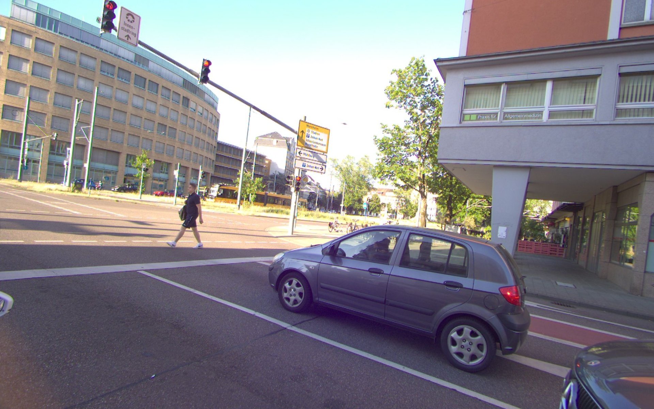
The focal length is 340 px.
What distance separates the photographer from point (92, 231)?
32.2 feet

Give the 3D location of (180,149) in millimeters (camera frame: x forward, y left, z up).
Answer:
(72633, 31940, 13349)

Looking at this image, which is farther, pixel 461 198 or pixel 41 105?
pixel 41 105

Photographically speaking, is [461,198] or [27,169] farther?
[27,169]

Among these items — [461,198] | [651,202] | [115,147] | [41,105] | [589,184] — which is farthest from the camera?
[115,147]

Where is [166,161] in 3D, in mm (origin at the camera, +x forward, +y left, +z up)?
(68929, 33222, 10342)

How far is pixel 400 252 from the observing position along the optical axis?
4303 millimetres

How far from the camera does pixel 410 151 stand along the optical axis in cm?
2621

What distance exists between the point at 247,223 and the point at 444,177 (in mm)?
21415

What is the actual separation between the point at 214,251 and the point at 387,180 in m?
18.5

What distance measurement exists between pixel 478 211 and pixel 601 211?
5736cm

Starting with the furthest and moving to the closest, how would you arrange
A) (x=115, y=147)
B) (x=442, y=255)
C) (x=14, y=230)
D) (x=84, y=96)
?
(x=115, y=147), (x=84, y=96), (x=14, y=230), (x=442, y=255)

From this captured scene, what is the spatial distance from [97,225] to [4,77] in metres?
57.0

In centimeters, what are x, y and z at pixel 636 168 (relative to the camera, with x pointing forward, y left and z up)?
(1107, -1013, 143)

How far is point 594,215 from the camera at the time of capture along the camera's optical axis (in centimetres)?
1810

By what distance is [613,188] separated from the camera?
1448 centimetres

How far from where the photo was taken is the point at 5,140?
50904 mm

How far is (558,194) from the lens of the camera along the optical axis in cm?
1938

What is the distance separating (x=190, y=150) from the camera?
75492 millimetres

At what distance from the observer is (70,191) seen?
27.2 metres

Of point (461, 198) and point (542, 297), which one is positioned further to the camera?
point (461, 198)

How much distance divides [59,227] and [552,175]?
17564 mm

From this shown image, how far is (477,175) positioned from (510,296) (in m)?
13.8
